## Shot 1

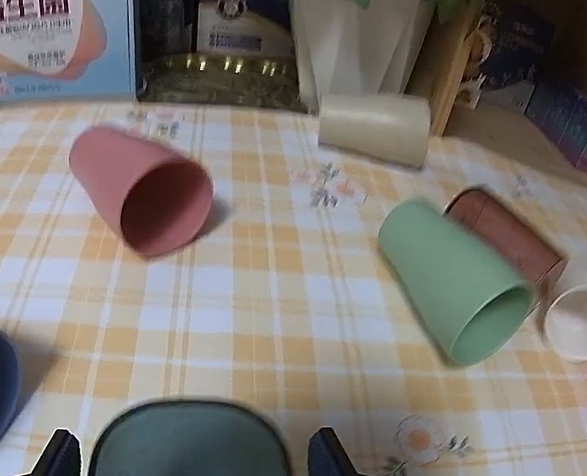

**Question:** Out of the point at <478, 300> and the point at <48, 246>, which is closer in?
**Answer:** The point at <478, 300>

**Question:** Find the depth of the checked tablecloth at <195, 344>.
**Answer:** Roughly 24.8cm

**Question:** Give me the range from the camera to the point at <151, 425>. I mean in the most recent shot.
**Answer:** Roughly 12.3cm

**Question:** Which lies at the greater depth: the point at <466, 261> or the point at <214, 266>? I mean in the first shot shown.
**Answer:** The point at <214, 266>

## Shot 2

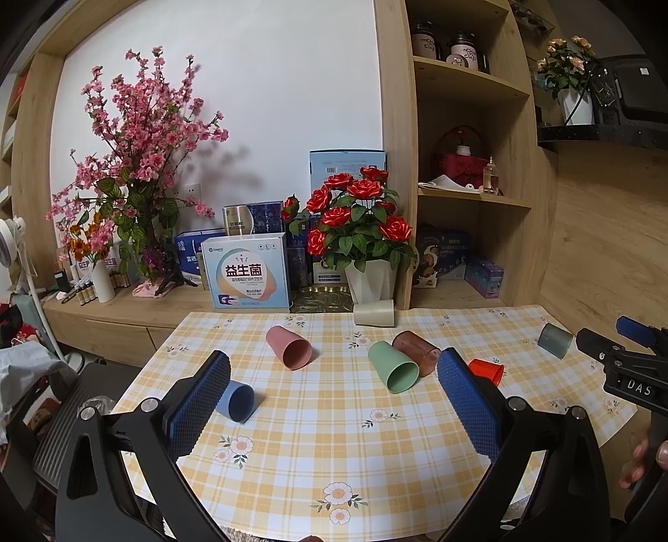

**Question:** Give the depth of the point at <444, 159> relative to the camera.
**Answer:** Roughly 76.5cm

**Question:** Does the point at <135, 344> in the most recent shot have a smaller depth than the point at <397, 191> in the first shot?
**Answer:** Nope

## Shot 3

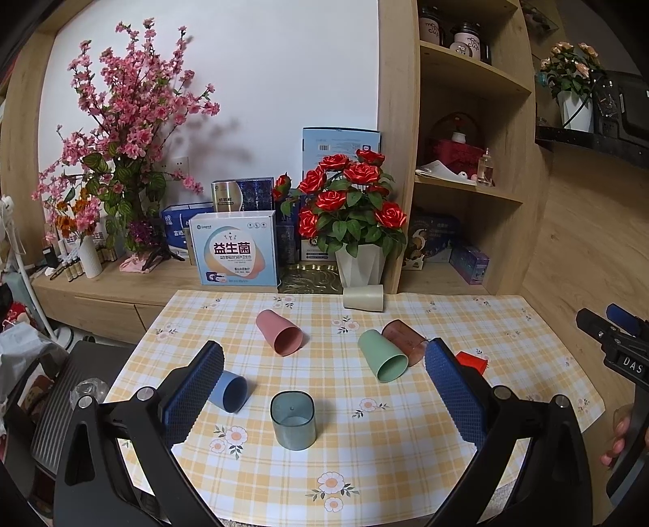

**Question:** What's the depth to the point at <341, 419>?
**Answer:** Roughly 36.8cm

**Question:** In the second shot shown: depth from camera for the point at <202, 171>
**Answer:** Roughly 91.0cm

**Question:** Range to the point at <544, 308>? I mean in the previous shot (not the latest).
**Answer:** Roughly 66.9cm

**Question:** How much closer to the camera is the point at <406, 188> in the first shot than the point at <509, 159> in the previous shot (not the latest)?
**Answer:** 23.3cm

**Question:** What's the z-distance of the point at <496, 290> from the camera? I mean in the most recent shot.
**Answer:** Roughly 72.9cm

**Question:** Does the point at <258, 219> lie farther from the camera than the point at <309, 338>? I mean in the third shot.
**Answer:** Yep

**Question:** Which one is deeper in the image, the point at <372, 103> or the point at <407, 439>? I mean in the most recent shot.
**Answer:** The point at <372, 103>

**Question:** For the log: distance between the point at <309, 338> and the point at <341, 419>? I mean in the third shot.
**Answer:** Roughly 21.7cm

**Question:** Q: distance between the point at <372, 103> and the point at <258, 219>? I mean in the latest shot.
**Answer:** Roughly 59.7cm

